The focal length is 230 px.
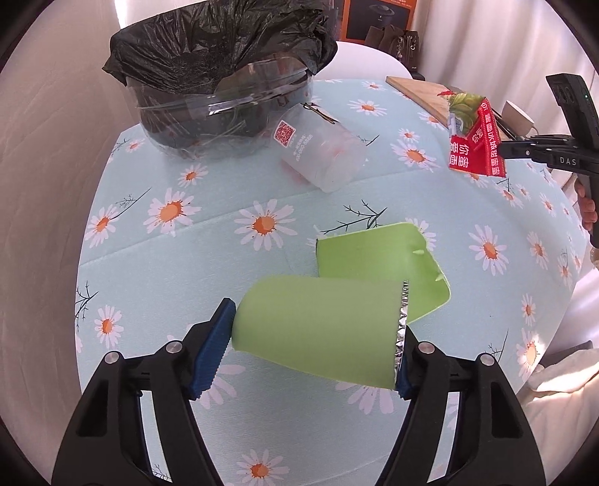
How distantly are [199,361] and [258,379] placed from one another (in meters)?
0.09

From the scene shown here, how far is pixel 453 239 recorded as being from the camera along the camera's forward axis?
0.20 metres

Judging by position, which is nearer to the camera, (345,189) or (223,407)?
(223,407)

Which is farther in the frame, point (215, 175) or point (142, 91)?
point (215, 175)

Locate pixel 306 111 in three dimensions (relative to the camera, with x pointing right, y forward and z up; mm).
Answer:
(7, 187, 121)

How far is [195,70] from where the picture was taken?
0.435 feet

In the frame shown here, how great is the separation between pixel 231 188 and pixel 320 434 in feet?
0.77

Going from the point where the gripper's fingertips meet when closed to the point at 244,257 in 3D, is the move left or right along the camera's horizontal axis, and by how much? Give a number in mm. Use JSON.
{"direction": "left", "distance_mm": 45}

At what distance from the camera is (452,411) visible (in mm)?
117

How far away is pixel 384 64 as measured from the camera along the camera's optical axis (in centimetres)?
43.5

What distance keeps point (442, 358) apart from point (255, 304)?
0.269 feet

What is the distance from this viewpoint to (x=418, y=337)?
15.3 centimetres

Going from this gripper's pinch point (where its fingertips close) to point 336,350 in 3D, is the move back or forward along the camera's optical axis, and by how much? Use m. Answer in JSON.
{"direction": "back", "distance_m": 0.045}

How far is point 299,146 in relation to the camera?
188mm

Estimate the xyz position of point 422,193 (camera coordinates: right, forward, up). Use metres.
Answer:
(0.139, 0.230, 0.056)

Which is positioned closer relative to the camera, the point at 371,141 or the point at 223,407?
the point at 223,407

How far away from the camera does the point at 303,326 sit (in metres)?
0.09

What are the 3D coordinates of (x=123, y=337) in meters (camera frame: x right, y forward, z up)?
(-0.152, 0.145, -0.082)

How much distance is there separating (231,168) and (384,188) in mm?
169

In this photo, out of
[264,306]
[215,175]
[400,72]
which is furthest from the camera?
[400,72]

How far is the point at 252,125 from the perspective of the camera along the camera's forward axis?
0.724 feet

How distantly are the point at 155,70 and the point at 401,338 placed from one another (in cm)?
24.5

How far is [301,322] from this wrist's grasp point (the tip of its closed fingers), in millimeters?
38

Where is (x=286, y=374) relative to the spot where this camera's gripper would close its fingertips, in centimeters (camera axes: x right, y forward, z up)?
(-0.8, 1.1, -5.7)

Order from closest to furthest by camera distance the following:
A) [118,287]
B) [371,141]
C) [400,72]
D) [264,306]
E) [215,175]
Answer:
[264,306]
[118,287]
[215,175]
[371,141]
[400,72]

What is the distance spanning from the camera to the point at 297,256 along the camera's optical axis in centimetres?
18.9

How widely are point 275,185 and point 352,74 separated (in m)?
0.45
